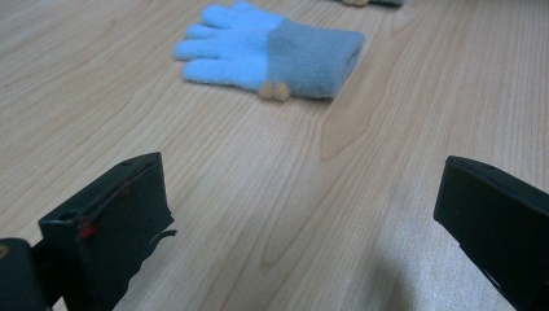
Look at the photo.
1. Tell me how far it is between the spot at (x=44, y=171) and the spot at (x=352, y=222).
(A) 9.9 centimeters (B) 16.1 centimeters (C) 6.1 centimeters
B
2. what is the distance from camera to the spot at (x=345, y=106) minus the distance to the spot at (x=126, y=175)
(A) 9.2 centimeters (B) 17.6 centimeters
A
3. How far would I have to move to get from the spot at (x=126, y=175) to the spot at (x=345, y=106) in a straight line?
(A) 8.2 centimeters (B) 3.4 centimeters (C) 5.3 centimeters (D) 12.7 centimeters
D
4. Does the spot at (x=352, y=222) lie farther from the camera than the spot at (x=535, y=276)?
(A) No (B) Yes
B
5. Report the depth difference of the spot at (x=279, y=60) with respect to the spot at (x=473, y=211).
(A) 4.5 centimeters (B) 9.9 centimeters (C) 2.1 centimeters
B
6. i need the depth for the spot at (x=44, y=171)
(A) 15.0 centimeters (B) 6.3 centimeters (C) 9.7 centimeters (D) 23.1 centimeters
A
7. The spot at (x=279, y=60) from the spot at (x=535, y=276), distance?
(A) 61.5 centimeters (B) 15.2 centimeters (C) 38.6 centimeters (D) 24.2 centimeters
B
